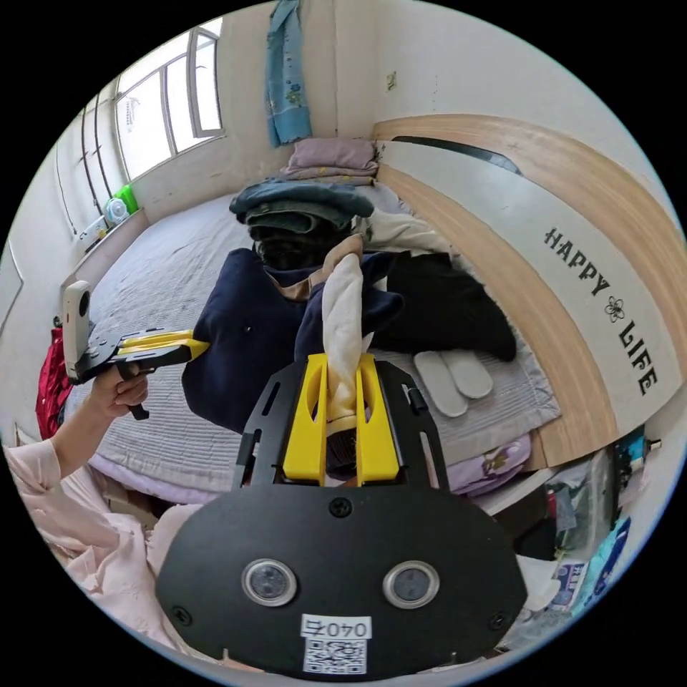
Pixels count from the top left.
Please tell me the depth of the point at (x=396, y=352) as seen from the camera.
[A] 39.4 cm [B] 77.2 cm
[A]
